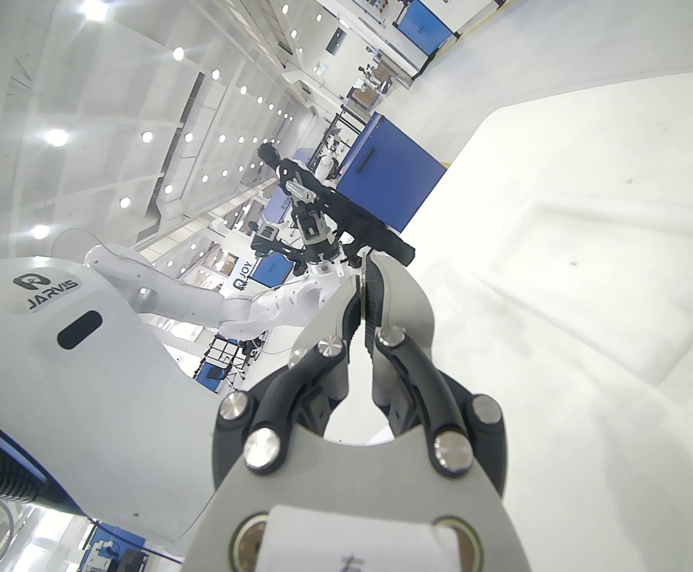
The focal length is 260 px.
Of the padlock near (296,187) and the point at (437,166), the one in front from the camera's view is the padlock near (296,187).
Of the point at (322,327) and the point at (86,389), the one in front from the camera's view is the point at (322,327).
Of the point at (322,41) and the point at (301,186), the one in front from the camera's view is the point at (301,186).
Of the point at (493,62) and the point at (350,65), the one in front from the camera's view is the point at (493,62).
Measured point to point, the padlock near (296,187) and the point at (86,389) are 38.1 cm apart.
